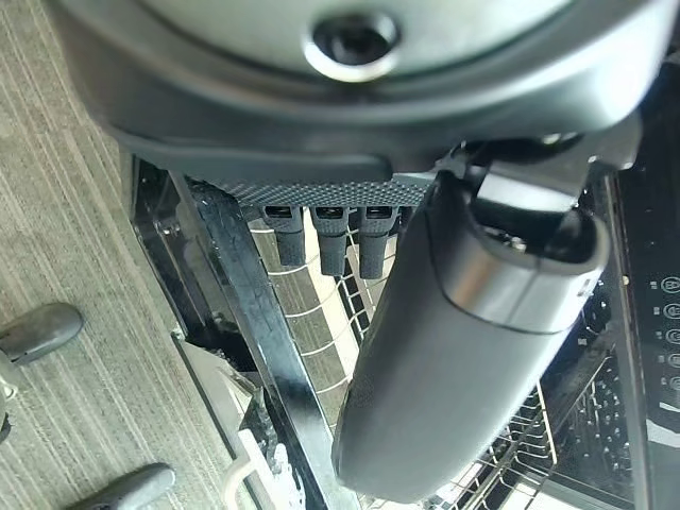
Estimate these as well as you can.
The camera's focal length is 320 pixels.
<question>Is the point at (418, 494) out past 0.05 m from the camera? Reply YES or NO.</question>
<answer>YES</answer>
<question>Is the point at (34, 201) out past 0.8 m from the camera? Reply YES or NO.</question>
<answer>NO</answer>
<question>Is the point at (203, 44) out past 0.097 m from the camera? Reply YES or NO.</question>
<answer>NO</answer>
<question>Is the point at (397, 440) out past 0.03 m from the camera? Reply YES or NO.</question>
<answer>YES</answer>
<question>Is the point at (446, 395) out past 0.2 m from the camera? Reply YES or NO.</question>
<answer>NO</answer>
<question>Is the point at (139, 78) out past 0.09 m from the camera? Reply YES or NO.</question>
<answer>NO</answer>
